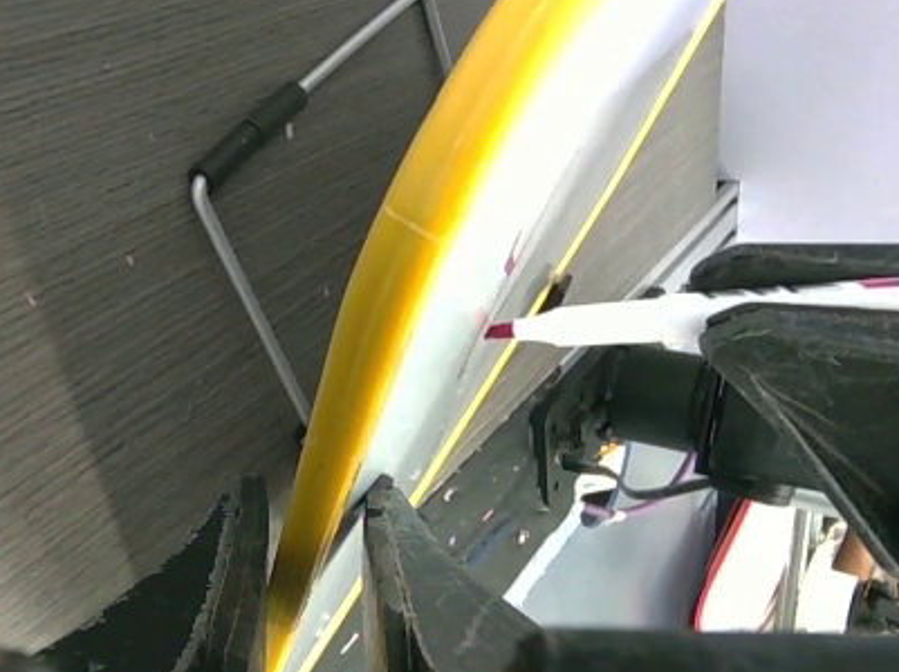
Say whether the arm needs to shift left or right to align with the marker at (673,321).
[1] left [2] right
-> 2
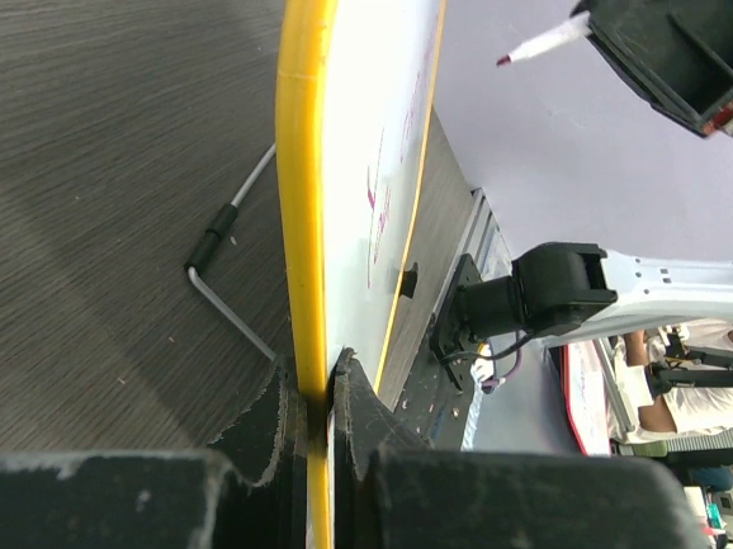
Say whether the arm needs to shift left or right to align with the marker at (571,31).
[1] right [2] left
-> 1
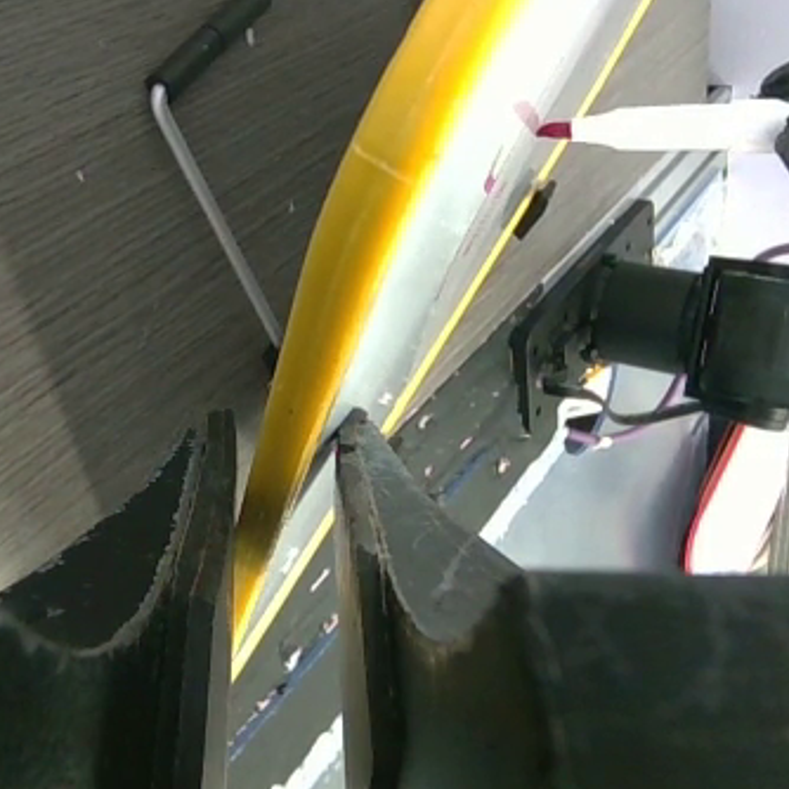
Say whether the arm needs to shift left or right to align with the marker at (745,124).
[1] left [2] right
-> 2
